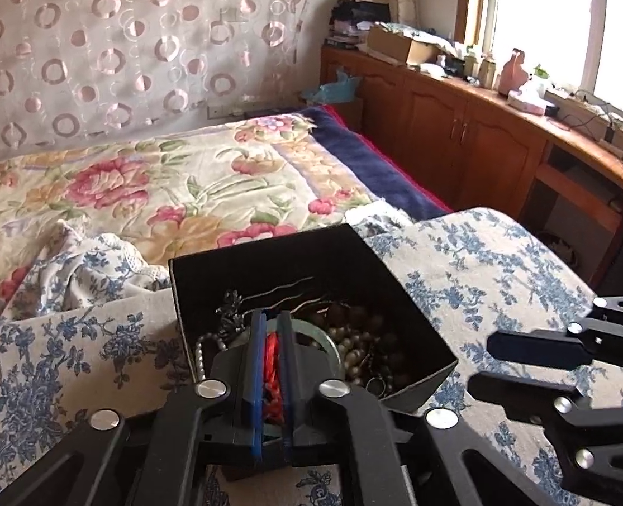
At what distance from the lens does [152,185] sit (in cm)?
88.9

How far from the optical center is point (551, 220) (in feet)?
4.493

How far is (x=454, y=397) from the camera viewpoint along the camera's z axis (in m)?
0.204

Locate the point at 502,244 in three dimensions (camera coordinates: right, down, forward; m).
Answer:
(0.212, -0.006, 0.340)

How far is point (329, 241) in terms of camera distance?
0.795 ft

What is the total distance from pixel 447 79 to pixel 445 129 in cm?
24.2

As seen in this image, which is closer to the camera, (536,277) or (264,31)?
(536,277)

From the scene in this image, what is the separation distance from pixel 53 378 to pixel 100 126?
186.4 cm

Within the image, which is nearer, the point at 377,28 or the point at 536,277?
the point at 536,277

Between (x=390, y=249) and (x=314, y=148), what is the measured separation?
2.983ft

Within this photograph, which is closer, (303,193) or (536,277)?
(536,277)

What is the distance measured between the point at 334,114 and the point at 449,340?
128.6 centimetres

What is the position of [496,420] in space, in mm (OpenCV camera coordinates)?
(129, 114, 190)

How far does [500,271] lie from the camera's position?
30.6 cm

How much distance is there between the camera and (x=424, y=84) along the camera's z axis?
1.377 m

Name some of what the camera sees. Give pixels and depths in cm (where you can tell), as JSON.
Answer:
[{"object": "red cord bracelet", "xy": [271, 359]}, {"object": "black open box", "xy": [384, 281], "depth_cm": 21.4}]

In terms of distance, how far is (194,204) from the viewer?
0.832 m

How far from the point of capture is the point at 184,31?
1.472 m
